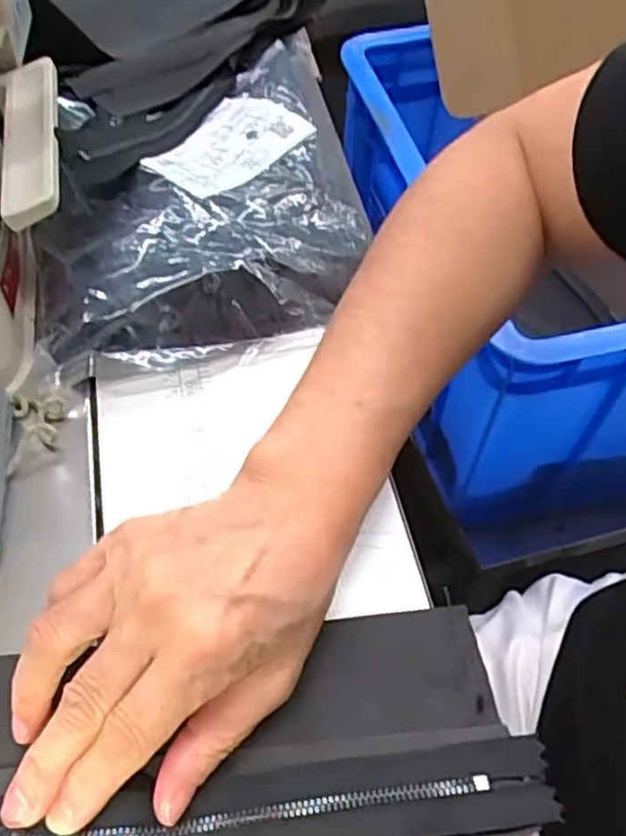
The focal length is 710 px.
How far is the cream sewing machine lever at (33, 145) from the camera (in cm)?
31.3
